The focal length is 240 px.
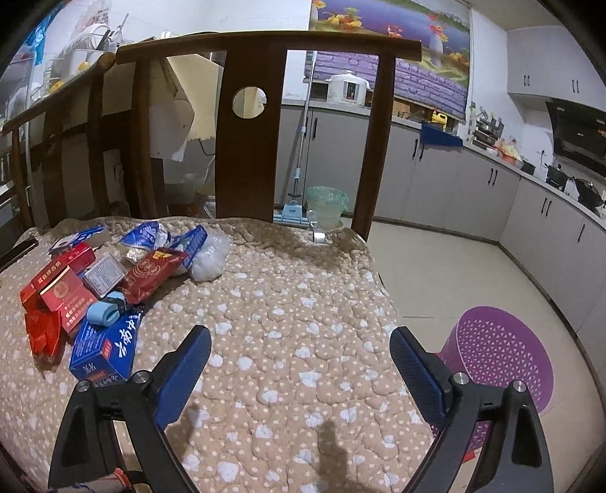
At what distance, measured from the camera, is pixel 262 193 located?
337mm

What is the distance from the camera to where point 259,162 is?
316 millimetres

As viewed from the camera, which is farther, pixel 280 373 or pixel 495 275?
pixel 495 275

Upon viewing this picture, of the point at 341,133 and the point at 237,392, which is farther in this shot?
the point at 341,133

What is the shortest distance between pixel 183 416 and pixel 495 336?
0.444m

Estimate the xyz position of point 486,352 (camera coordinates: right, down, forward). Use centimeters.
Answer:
(32.2, 17.7, 28.6)

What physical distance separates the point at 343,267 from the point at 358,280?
0.117ft

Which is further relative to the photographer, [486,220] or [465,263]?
[486,220]

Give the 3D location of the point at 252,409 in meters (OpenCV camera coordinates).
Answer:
(-0.037, 0.118, 0.140)

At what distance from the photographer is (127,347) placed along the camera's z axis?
147 millimetres

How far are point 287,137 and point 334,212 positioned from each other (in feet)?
1.822

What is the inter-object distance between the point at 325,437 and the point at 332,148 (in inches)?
58.71

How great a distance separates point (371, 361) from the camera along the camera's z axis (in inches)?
7.28

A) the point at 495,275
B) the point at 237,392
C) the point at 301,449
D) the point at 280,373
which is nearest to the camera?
the point at 301,449

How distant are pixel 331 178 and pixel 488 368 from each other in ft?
4.576

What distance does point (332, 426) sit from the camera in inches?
5.18

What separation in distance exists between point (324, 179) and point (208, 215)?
2.980ft

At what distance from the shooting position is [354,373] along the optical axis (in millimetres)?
175

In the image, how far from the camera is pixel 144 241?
0.279 metres

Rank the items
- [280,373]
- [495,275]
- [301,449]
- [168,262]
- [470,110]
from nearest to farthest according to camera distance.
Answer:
[301,449] → [280,373] → [168,262] → [495,275] → [470,110]

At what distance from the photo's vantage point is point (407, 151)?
137.0 cm

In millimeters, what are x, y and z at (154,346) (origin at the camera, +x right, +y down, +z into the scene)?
(-136, 89, 170)

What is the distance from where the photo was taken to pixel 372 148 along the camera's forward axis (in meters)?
0.291
